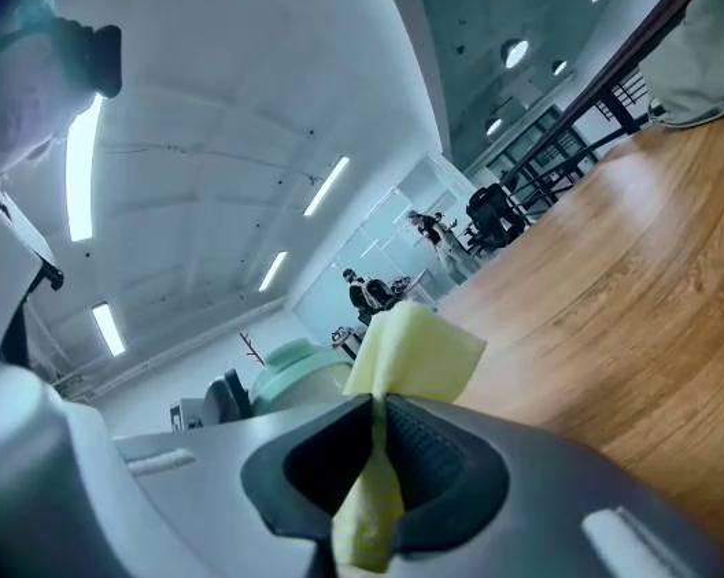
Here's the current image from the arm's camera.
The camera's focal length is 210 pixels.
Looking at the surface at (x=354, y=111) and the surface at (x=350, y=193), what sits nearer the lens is the surface at (x=354, y=111).
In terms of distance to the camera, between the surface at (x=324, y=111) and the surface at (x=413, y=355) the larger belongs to the surface at (x=324, y=111).
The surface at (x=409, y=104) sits 8 feet from the camera.
